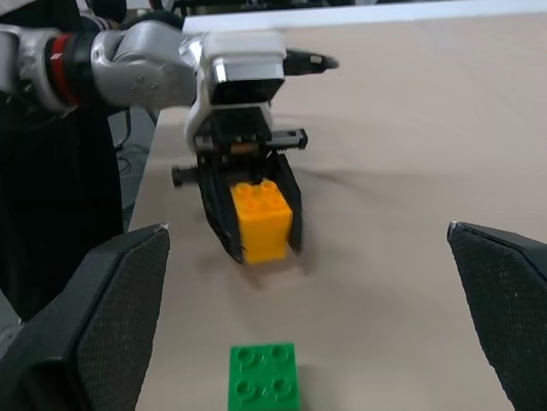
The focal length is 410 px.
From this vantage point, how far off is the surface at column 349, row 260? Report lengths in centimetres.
27.3 centimetres
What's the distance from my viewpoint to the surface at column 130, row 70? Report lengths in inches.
11.4 inches
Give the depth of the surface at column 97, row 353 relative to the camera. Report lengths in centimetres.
6.2 centimetres
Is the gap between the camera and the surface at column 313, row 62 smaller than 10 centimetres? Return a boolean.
False
